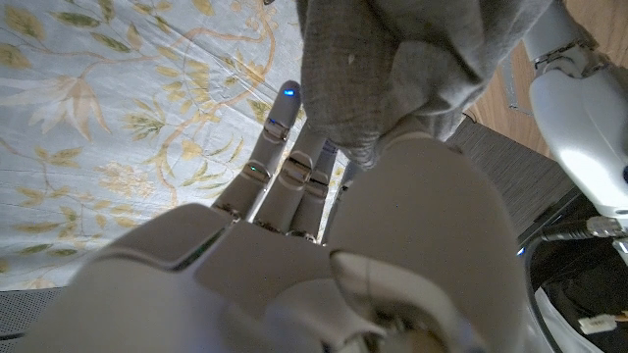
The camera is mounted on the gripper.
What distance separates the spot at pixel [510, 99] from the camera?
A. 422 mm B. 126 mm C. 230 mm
A.

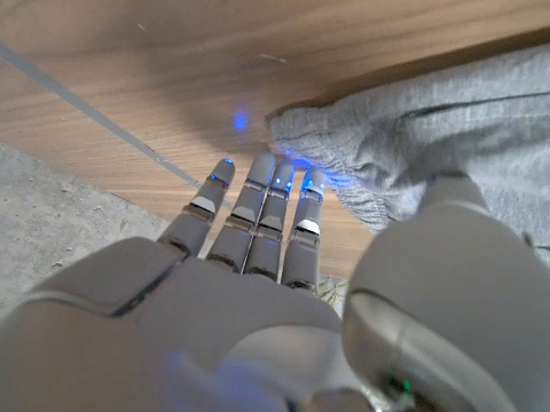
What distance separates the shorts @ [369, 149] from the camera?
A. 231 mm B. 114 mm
B.

